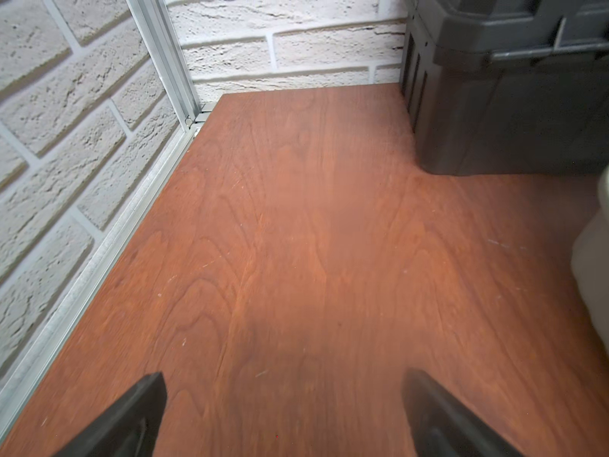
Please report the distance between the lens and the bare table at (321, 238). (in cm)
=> approx. 21.9 centimeters
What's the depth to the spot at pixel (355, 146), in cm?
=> approx. 29.4 centimeters
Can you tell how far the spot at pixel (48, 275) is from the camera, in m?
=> approx. 0.230 meters
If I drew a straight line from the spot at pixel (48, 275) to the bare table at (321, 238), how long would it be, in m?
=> approx. 0.266 meters
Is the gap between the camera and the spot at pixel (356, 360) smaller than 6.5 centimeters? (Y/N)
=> N
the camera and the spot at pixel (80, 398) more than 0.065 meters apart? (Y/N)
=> Y
